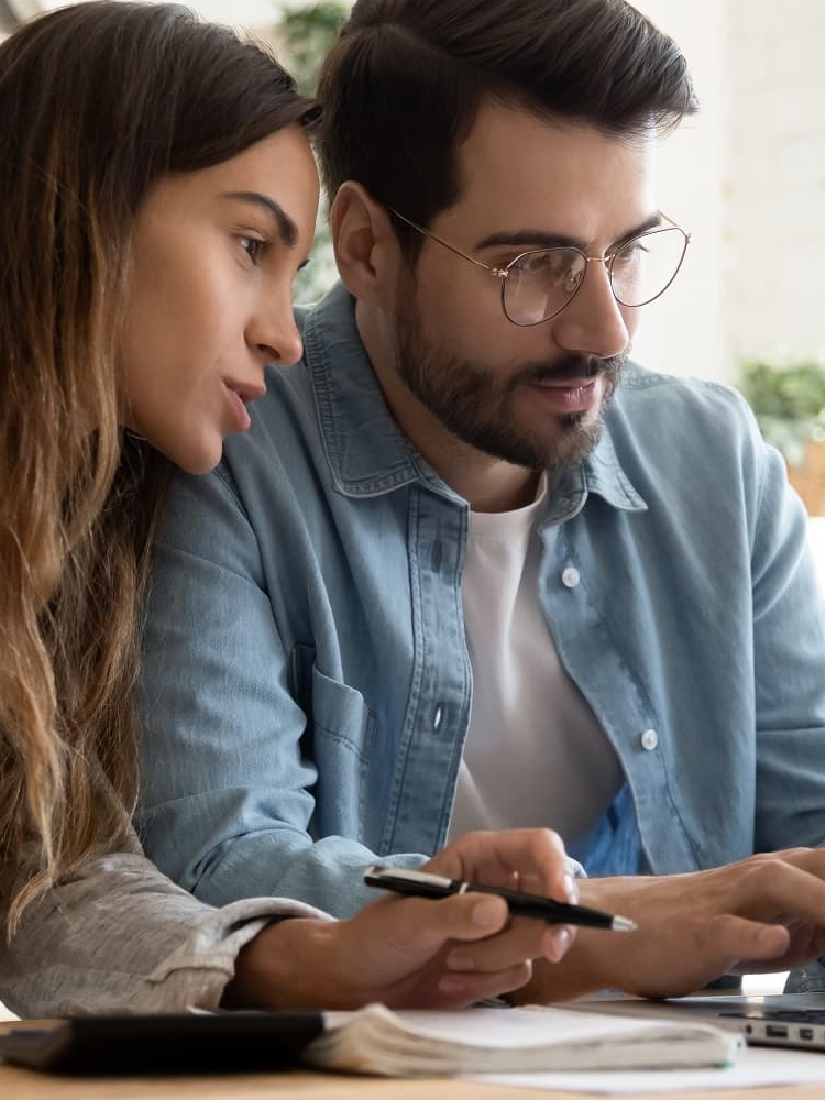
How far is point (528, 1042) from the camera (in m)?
0.87
